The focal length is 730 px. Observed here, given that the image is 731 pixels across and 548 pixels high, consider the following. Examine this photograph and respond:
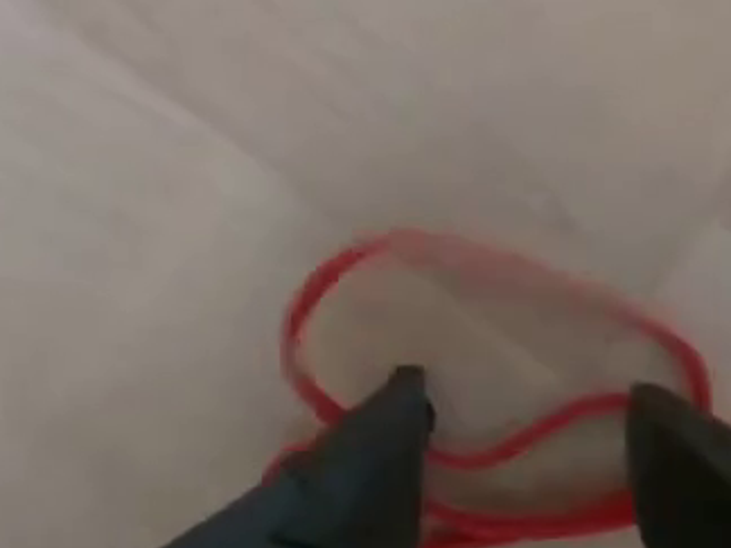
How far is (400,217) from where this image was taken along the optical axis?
9.1cm

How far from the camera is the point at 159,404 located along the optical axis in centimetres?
9.4

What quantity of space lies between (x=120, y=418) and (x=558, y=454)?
0.056m

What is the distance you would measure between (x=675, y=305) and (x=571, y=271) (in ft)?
0.049

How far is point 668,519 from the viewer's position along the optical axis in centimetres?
8.4

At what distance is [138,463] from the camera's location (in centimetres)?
9.5

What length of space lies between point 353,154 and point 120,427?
0.144ft

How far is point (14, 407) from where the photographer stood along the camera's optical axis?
3.70 inches

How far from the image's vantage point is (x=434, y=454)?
0.094 metres

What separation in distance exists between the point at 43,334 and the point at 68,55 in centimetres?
3.3

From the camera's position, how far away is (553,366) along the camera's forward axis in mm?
93

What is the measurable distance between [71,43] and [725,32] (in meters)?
0.079

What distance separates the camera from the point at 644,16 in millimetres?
87

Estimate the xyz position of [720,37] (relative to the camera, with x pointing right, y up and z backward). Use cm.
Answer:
(4.5, 3.0, -8.8)

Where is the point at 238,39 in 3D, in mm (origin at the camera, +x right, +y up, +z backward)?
(-15, 27, -89)

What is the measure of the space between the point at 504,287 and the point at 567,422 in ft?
0.066

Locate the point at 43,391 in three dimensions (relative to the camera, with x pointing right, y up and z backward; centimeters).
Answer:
(-3.8, -1.4, -9.4)

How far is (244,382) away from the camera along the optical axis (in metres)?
0.093
